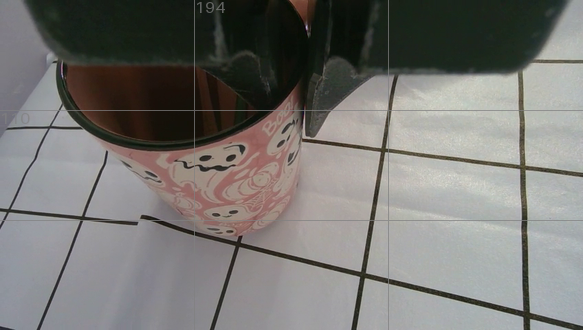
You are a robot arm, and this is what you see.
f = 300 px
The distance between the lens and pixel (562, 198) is 0.166 metres.
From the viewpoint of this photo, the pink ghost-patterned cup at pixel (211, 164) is 0.098 metres away.
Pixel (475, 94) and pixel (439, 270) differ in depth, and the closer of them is pixel (439, 270).
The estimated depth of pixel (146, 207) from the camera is 0.225 metres.
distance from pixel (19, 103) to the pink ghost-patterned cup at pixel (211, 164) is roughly 0.345 metres
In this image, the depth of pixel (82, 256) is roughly 0.220 metres.
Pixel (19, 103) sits 0.312 metres from the camera.
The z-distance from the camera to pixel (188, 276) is 0.196 metres.
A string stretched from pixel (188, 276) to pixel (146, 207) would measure 0.066 metres.
